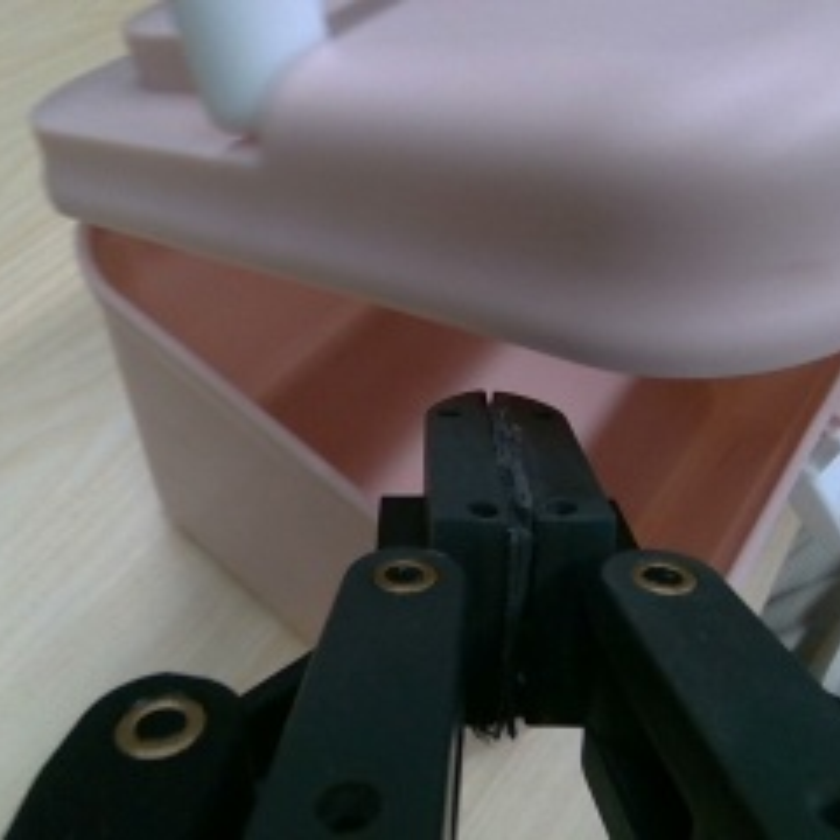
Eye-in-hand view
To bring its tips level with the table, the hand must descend 16 centimetres.
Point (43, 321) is 0 centimetres above the table.
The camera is 26 centimetres above the table.
